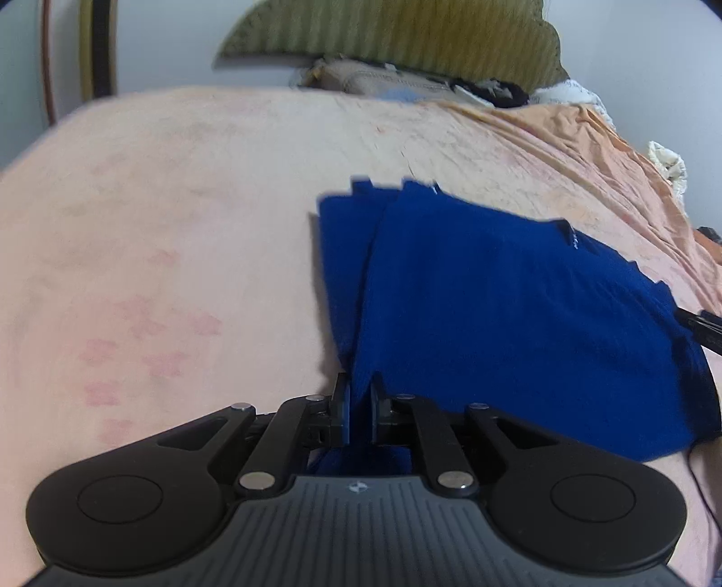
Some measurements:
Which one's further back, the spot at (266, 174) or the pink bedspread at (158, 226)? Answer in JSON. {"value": "spot at (266, 174)"}
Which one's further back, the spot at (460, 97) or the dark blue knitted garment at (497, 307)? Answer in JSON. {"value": "spot at (460, 97)"}
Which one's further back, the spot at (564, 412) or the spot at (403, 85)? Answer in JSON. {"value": "spot at (403, 85)"}
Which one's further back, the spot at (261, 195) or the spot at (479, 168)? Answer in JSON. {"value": "spot at (479, 168)"}
